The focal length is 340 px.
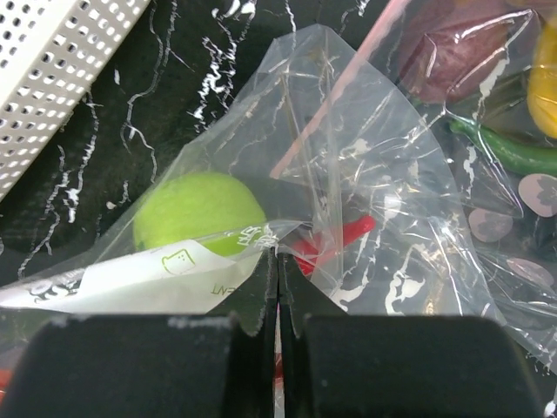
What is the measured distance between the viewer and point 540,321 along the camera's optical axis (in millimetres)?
244

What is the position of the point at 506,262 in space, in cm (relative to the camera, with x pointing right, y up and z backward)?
(15.1, -3.3, -22.6)

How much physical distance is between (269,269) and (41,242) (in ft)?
0.784

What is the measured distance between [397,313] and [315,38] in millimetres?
206

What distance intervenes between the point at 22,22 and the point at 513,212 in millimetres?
362

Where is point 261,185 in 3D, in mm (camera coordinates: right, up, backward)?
(-15, 19, -245)

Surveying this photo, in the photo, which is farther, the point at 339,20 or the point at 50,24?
the point at 339,20

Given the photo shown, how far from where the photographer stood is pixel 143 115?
25.1cm

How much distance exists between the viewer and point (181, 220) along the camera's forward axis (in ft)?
0.660

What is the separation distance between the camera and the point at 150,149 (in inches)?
9.96

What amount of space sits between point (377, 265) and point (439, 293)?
50 millimetres

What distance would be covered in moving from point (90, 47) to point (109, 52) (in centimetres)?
2.5

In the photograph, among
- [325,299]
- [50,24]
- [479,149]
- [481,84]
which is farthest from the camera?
[479,149]

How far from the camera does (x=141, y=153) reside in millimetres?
254

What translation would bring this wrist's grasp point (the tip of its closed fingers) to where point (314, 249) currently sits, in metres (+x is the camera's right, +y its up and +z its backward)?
(0.025, -0.007, -0.092)

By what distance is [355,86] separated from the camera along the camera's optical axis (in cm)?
23.4

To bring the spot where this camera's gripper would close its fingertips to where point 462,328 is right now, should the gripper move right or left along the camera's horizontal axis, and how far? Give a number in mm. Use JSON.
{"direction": "right", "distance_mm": 19}

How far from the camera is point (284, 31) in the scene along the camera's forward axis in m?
0.238

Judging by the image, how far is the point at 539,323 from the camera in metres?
0.244

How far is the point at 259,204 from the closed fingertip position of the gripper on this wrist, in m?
0.098

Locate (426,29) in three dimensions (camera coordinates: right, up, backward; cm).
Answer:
(8.8, 11.3, -20.7)

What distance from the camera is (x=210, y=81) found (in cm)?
24.5

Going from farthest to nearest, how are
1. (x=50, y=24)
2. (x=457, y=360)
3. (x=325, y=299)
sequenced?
(x=50, y=24) > (x=325, y=299) > (x=457, y=360)

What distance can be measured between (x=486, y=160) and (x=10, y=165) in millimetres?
319

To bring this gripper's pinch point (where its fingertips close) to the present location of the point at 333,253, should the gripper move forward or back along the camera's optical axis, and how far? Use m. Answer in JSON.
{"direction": "forward", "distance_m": 0.096}

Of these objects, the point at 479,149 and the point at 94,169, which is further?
the point at 94,169
